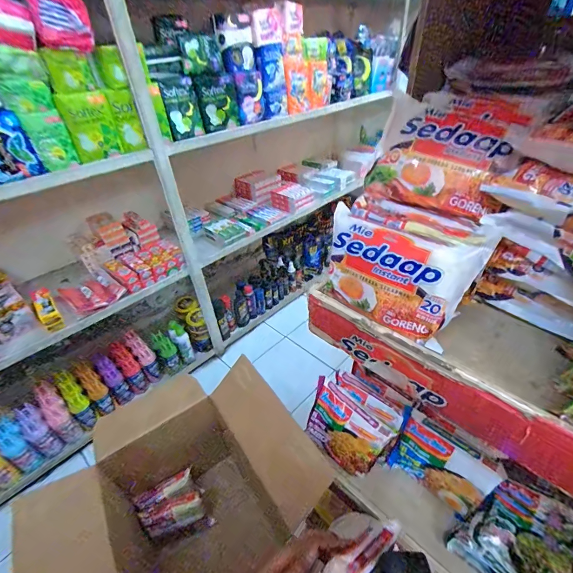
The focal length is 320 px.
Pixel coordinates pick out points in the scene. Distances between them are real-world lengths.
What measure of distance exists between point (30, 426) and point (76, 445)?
0.159 m

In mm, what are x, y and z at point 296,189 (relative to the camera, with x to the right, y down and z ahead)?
(50, -468, 1521)

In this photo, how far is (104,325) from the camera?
144.4 centimetres

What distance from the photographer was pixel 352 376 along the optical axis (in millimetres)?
625

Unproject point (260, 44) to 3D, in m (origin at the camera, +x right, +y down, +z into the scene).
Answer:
(-0.084, -0.777, 1.017)

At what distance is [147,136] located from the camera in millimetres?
844

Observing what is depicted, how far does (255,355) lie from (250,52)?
1.156 metres

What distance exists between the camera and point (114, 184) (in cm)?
111.5

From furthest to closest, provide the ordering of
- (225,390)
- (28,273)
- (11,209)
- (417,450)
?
(28,273), (11,209), (225,390), (417,450)

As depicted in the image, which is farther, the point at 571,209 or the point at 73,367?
the point at 73,367

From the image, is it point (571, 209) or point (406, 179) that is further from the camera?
point (406, 179)

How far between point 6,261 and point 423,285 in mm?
1266

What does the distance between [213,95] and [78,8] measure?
37.6 cm

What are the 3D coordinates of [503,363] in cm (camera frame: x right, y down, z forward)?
(20.4, 7.2, 29.9)

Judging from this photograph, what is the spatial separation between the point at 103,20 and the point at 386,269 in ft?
2.923

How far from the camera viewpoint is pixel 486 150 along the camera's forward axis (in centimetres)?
30.7

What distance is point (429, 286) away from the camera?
285 millimetres

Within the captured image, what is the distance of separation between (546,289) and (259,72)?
1.092m

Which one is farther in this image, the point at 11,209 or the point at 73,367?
the point at 73,367

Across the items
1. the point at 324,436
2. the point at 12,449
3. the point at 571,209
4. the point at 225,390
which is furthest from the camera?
the point at 12,449

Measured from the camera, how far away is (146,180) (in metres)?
1.244

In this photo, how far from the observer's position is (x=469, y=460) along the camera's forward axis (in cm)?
50.0

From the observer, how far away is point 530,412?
0.250m
